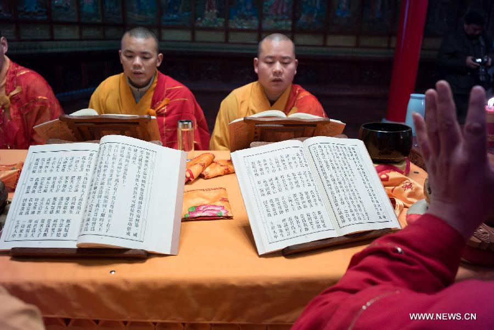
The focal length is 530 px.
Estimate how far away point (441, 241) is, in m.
0.949
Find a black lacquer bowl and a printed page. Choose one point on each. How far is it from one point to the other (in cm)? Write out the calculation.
Black lacquer bowl: at (386, 141), depth ~ 173.7 cm
Printed page: at (134, 196), depth ~ 133.4 cm
Offset across the image ~ 76.2 cm
Depth offset = 173.7 - 133.4 = 40.3 cm
Total distance = sqrt(offset across the image**2 + depth offset**2) = sqrt(76.2**2 + 40.3**2) = 86.2 cm
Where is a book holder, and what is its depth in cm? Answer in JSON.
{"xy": [78, 253], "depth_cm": 128.2}
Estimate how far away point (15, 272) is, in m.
1.251
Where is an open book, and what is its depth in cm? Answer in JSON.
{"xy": [310, 191], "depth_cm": 138.8}
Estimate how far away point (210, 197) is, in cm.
159.8
